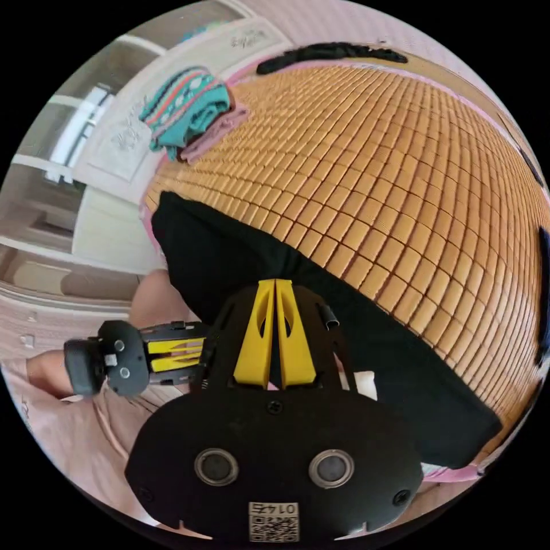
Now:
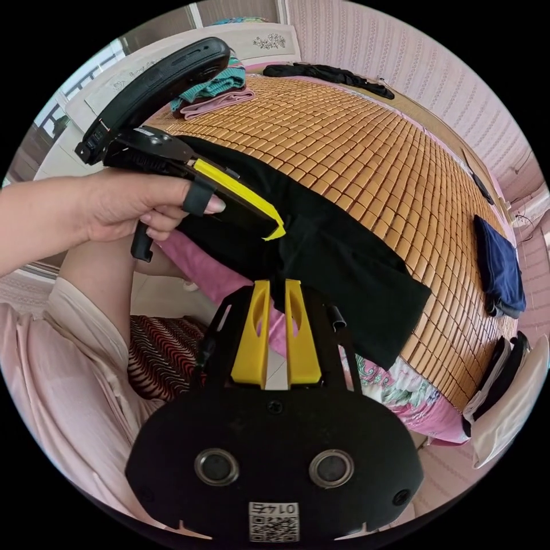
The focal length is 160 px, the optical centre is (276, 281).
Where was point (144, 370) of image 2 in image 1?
hidden
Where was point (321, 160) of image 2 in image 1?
[343, 203]
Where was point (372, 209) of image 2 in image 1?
[416, 282]
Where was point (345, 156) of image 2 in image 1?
[377, 182]
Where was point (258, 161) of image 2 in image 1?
[262, 232]
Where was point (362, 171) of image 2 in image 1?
[404, 206]
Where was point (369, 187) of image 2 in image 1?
[415, 236]
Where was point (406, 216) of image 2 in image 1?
[465, 278]
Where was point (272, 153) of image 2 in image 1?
[279, 208]
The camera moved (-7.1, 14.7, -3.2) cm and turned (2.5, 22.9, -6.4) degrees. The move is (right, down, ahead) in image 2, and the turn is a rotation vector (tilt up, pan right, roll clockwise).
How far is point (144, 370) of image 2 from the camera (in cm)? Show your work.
Match in image 1: hidden, so can't triangulate
Depth by eye ≈ 22.2 cm
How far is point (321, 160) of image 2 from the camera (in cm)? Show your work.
Match in image 1: (343, 203)
Lens distortion: too large to triangulate
Depth by eye ≈ 25.8 cm
